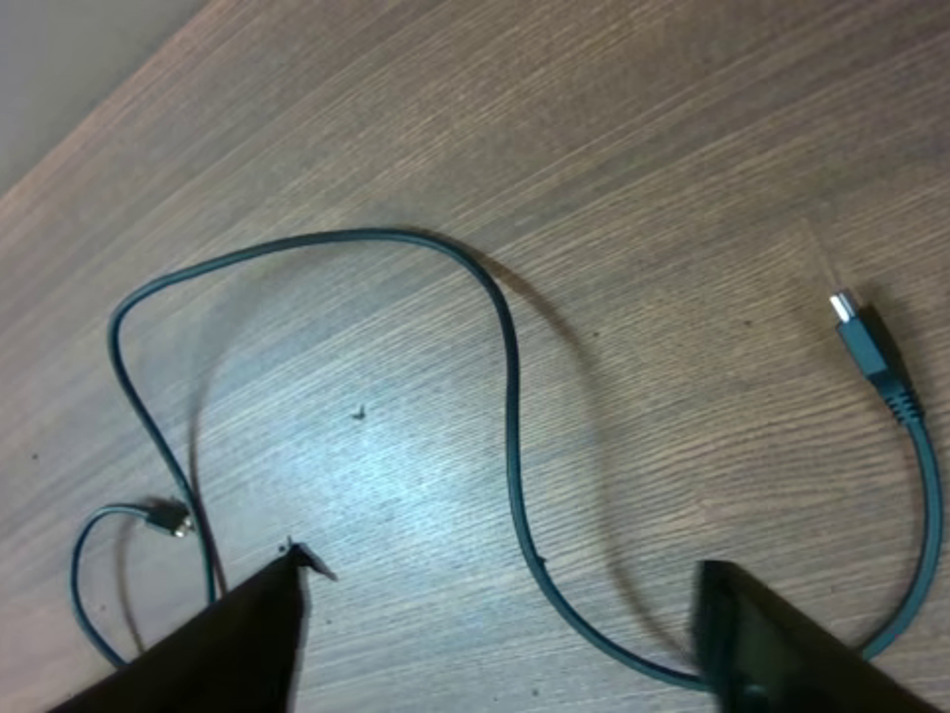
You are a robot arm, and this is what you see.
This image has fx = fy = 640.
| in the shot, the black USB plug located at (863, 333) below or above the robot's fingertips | above |
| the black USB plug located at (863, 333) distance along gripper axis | 13.3 cm |
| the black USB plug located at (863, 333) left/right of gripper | right |
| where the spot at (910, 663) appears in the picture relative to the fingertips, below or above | below |
